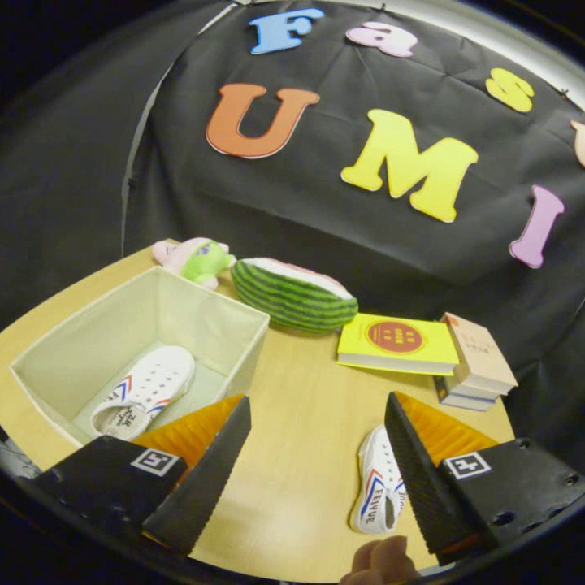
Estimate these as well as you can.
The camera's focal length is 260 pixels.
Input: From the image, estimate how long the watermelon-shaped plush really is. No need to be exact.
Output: approximately 288 mm
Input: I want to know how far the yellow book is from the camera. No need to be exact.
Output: approximately 543 mm
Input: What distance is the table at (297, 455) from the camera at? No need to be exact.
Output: approximately 305 mm
